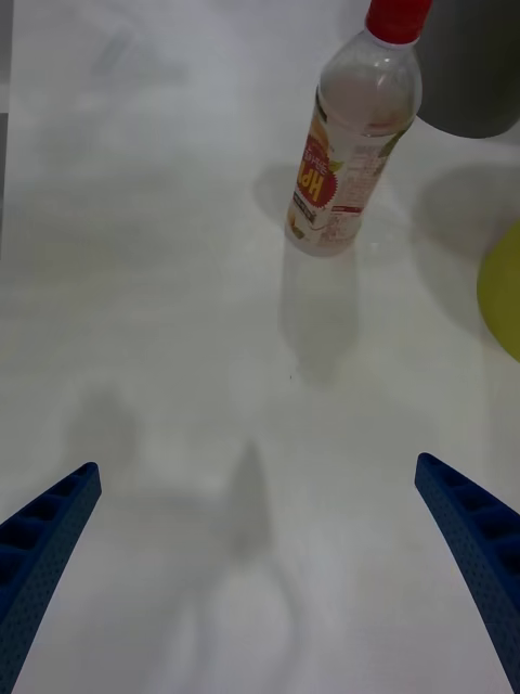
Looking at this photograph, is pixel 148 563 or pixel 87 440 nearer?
pixel 148 563

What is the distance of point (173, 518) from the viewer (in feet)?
1.00

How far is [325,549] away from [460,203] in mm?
363

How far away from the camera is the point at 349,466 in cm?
33.2

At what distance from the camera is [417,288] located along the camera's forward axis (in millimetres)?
397

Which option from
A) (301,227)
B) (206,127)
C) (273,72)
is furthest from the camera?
(273,72)

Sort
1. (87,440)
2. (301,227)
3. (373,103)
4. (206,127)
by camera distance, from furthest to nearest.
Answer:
(206,127) → (301,227) → (87,440) → (373,103)

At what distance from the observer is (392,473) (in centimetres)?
33.4

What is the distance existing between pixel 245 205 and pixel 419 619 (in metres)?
0.37

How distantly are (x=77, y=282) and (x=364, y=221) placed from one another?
274mm

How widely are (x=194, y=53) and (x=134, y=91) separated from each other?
3.57 inches

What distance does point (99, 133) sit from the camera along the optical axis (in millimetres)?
424

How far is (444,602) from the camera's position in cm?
30.6

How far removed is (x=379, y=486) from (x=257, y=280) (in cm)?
20.0

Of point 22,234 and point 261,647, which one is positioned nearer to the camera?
point 261,647

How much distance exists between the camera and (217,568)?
0.29 metres

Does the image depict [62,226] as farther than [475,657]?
Yes

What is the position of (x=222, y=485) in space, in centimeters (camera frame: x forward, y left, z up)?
(31.6, 2.4, -10.0)

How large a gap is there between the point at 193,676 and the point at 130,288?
287 millimetres

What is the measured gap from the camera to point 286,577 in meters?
0.30

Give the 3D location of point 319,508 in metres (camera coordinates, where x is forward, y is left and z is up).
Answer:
(0.318, -0.048, -0.118)

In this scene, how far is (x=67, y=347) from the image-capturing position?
1.119 ft

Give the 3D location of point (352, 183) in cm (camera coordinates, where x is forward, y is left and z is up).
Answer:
(30.8, -7.1, 12.1)
